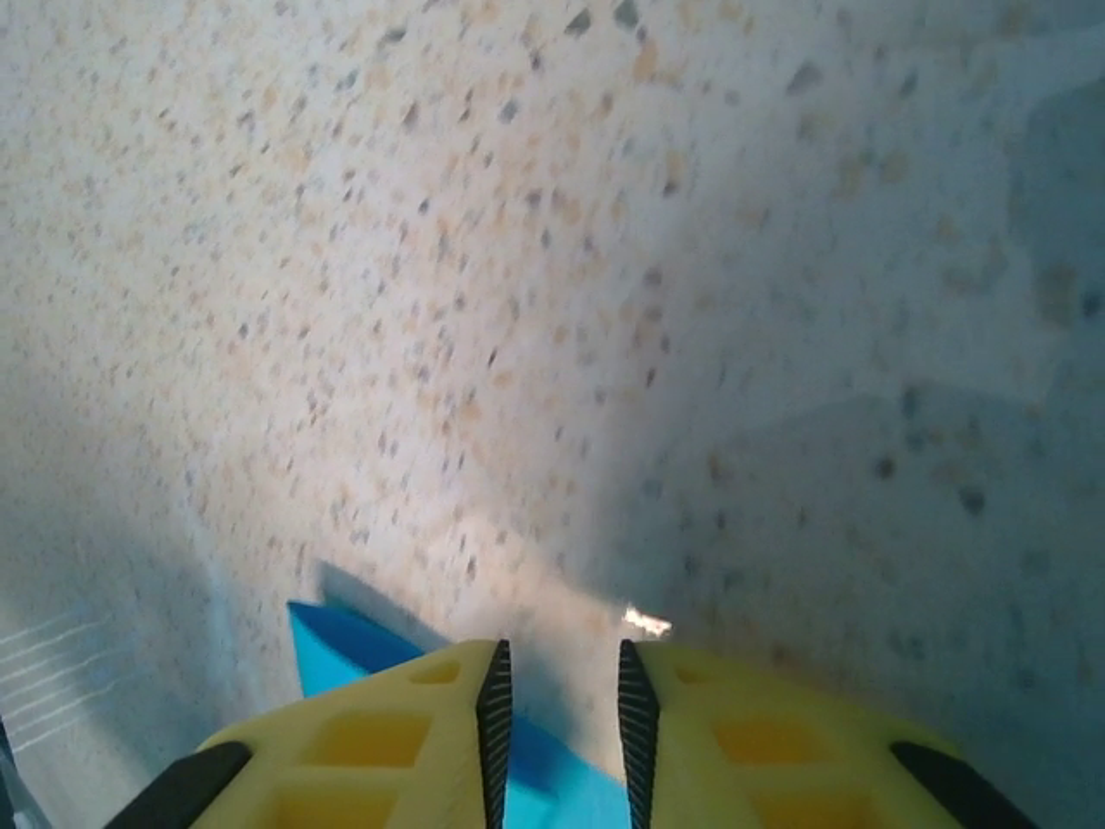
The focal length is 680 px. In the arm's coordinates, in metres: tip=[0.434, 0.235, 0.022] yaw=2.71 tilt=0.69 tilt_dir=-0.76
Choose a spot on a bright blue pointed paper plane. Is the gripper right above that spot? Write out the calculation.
Bright blue pointed paper plane: at (555, 793)
Going straight down, the gripper lands at: (608, 638)
Offset right in the picture: about -0.011 m
Offset up in the picture: about -0.035 m
Picture right, in the arm's axes = (cos(yaw), sin(yaw)) = (cos(2.71), sin(2.71)) = (-0.908, 0.418)
Picture up, in the arm's axes = (-sin(yaw), cos(yaw)) = (-0.418, -0.908)
Move = offset right * picture right + offset up * picture up = -0.011 * (-0.908, 0.418) + (-0.035) * (-0.418, -0.908) = (0.025, 0.027) m
Target = tip + move = (0.434, 0.235) + (0.025, 0.027) = (0.459, 0.262) m
Distance to move = sqrt(0.025^2 + 0.027^2) = 0.037 m
Lined up (within 0.02 m)? 0.037 >= 0.02, so no
